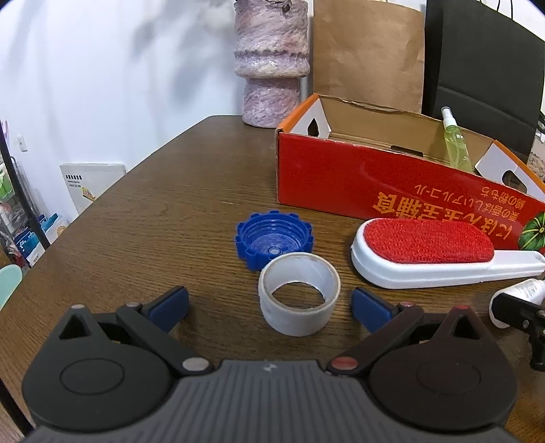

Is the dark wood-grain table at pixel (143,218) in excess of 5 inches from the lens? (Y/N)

Y.

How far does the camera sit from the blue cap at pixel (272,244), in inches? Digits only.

7.0

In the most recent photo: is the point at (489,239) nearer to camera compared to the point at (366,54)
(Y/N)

Y.

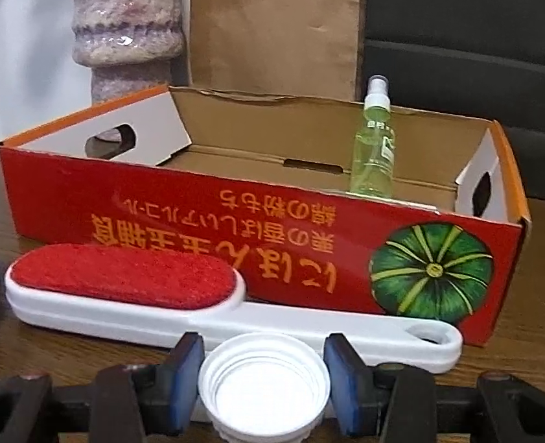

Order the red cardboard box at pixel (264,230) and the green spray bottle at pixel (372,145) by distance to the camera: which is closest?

red cardboard box

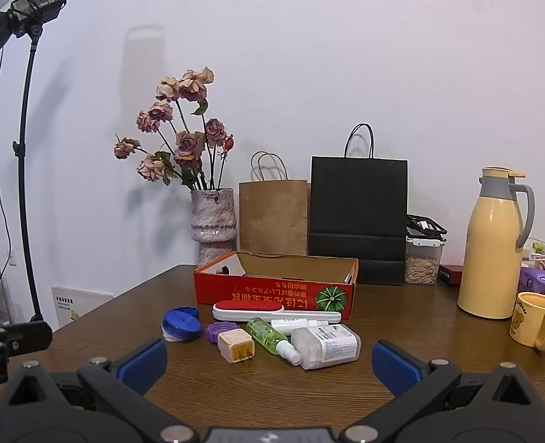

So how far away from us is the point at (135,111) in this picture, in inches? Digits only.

40.3

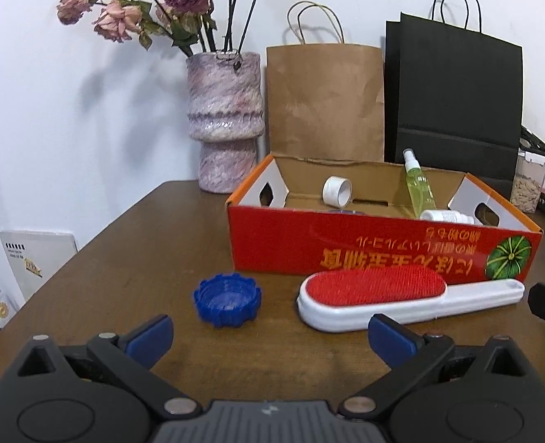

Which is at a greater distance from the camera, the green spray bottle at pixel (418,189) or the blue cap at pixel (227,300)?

green spray bottle

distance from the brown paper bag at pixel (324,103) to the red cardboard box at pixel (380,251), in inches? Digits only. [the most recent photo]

12.6

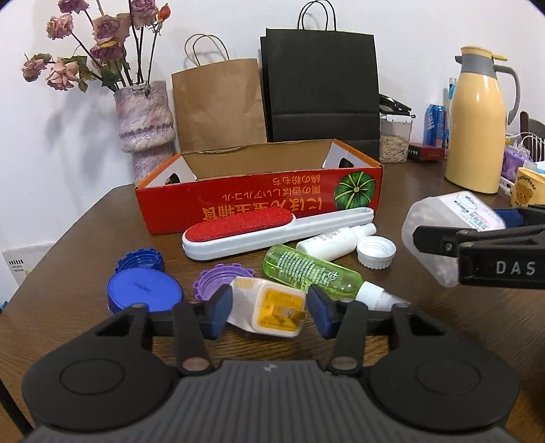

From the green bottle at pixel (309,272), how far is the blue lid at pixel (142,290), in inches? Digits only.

5.4

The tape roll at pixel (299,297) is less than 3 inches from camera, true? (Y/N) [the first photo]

N.

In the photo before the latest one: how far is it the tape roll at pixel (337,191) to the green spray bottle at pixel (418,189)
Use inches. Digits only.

4.7

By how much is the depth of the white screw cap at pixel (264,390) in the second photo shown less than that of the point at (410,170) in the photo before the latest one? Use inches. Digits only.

11.7

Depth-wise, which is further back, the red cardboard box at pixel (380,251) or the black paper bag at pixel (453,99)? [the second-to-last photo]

black paper bag

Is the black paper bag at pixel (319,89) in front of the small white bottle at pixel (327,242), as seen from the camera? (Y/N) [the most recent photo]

N.

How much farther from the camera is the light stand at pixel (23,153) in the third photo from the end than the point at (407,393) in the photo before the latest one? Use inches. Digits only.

27.4

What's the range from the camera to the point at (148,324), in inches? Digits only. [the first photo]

3.0

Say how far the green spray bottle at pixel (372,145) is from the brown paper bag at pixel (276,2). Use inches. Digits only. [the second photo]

8.4

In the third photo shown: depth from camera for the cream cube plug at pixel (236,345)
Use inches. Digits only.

16.1

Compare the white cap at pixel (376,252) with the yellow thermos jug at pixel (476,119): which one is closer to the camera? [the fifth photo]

white cap

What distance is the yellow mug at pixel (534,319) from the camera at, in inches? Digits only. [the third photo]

15.2

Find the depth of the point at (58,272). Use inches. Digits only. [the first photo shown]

6.5

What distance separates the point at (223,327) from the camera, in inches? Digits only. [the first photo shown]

5.5

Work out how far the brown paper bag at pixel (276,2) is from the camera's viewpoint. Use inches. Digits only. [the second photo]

18.6

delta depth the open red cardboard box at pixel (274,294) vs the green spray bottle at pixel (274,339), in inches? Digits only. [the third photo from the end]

6.3

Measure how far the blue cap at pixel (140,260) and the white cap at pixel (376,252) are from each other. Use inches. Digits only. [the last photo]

9.8

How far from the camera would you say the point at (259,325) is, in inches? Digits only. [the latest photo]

5.3

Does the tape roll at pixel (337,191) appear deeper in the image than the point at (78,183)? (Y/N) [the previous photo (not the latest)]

N.

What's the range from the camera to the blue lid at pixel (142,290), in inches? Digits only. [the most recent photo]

7.3

